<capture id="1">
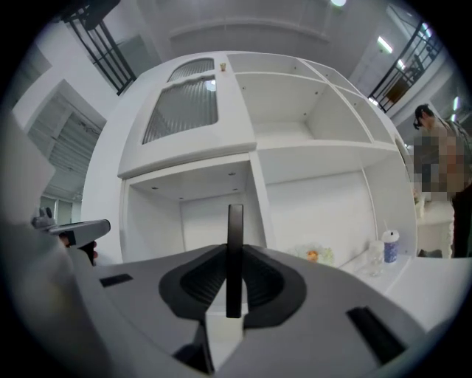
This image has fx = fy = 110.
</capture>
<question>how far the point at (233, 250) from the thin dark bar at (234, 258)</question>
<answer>Approximately 1.0 centimetres.</answer>
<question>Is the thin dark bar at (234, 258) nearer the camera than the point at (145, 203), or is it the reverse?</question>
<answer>The thin dark bar at (234, 258).</answer>
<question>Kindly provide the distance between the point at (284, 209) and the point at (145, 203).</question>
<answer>Approximately 43.3 centimetres.</answer>
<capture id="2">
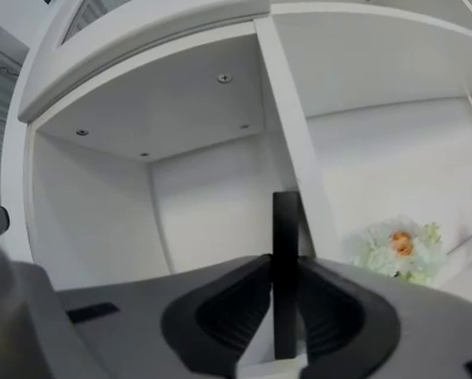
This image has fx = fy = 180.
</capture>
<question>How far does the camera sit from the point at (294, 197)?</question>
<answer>Approximately 10.6 centimetres.</answer>
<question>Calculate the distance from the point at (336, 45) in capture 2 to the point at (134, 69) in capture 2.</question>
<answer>Approximately 18.8 centimetres.</answer>
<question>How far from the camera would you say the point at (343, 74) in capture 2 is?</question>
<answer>Approximately 17.6 centimetres.</answer>
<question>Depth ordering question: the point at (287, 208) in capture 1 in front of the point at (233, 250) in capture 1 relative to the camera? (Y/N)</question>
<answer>N.</answer>
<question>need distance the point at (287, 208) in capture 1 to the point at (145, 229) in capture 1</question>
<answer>Approximately 44.4 centimetres.</answer>
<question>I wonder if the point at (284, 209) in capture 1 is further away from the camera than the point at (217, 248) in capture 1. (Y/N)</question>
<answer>Y.</answer>
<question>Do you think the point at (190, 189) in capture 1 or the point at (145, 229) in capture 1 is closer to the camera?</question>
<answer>The point at (145, 229) in capture 1.</answer>
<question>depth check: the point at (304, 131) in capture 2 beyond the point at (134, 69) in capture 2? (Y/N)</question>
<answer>N.</answer>
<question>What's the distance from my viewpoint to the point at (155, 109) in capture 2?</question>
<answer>Approximately 18.9 centimetres.</answer>
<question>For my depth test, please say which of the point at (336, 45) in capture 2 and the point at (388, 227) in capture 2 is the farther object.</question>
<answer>The point at (388, 227) in capture 2.</answer>
